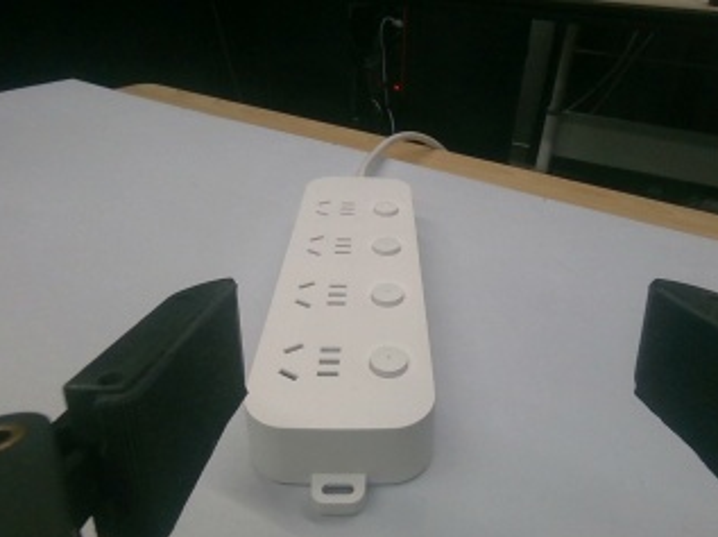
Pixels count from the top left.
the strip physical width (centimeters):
7
